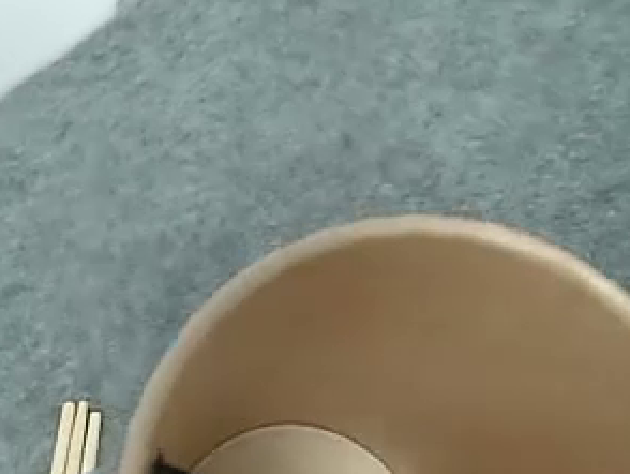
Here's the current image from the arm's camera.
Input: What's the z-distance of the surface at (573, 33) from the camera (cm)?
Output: The camera is 43.1 cm from the surface at (573, 33).
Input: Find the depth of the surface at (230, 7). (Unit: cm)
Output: The depth is 42.5 cm.
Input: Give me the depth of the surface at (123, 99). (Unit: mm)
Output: It's about 400 mm away.
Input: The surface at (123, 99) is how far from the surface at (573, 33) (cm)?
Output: Just about 18.9 cm.
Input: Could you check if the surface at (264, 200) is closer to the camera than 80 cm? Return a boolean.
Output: True
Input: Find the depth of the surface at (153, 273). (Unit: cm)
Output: Its depth is about 36.7 cm.
